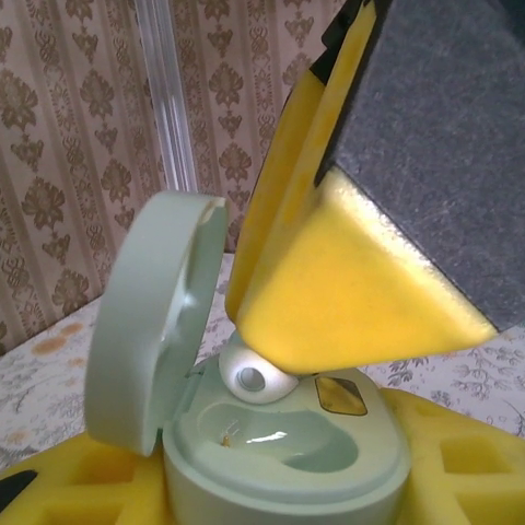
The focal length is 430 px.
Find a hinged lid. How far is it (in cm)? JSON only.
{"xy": [146, 317], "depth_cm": 5.0}
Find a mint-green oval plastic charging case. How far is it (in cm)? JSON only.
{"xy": [292, 443], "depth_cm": 7.0}
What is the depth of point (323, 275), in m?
0.061
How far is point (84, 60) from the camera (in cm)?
62.7
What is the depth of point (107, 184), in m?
0.687
